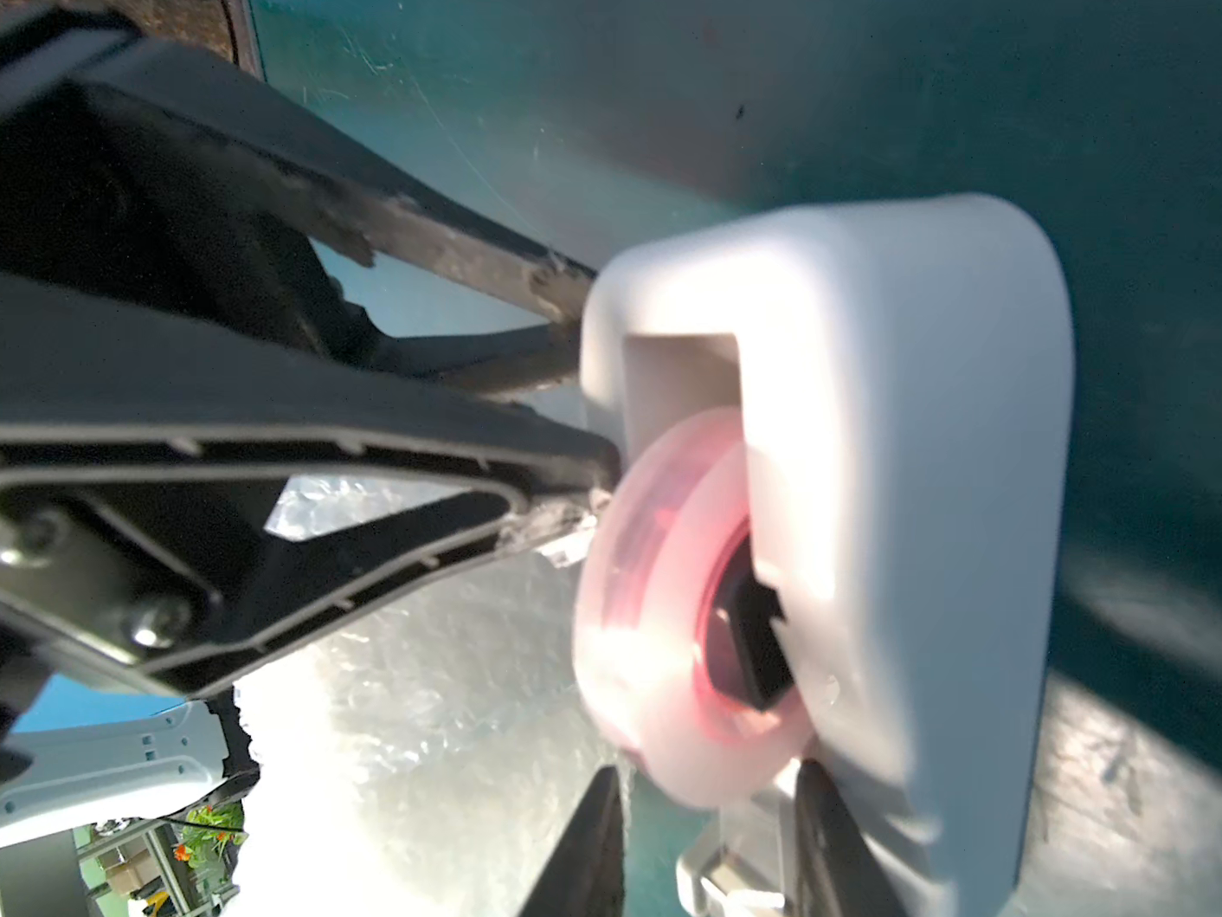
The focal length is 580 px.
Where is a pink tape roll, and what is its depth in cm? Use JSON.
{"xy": [704, 743], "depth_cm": 7.8}
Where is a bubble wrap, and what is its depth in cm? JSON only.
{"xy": [427, 743], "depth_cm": 13.7}
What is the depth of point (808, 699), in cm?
7.8
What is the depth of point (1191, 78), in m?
0.07
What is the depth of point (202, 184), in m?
0.09
